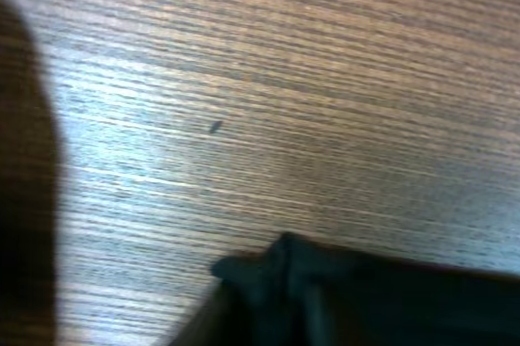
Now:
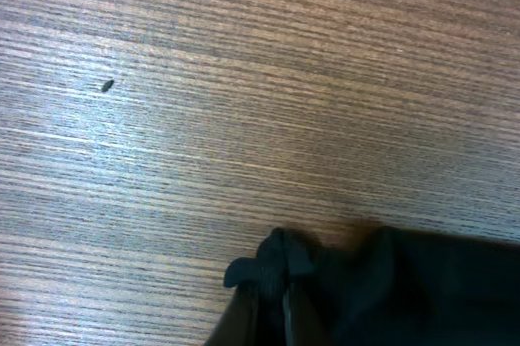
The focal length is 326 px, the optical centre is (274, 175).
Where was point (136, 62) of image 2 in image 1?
[246, 102]
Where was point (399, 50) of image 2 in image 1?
[518, 93]
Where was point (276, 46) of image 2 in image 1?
[393, 87]
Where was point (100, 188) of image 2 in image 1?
[204, 236]
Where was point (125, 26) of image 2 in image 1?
[235, 63]
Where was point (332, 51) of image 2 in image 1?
[450, 93]
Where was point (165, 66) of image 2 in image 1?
[277, 106]
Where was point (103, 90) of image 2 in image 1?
[211, 131]
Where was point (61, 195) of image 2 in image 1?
[162, 244]
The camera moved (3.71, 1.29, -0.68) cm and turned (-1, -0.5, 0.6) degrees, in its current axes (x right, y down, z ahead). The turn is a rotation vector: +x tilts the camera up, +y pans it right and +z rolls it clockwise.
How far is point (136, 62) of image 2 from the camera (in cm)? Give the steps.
Same point in image 1: (246, 102)
Lens distortion: small
Corrected for the turn = (246, 102) rotated by (1, 0.5, -0.6) degrees = (248, 96)
Disparity in x = 248 − 136 = 112 px
Pixels from centre = 248 − 274 = -26 px
Depth = (focal length × move right − pixels from centre × move ahead) ÷ disparity = (326 × 3.71 − (-26) × (-0.68)) ÷ 112 = (1209.46 − 17.68) ÷ 112 = 1191.78 ÷ 112 = 10.6 cm
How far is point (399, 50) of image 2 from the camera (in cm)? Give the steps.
Same point in image 1: (518, 93)
Lens distortion: small
Corrected for the turn = (518, 93) rotated by (1, 0.5, -0.6) degrees = (523, 84)
Disparity in x = 523 − 399 = 124 px
Pixels from centre = 523 − 274 = 249 px
Depth = (focal length × move right − pixels from centre × move ahead) ÷ disparity = (326 × 3.71 − 249 × (-0.68)) ÷ 124 = (1209.46 − (-169.32)) ÷ 124 = 1378.78 ÷ 124 = 11.1 cm
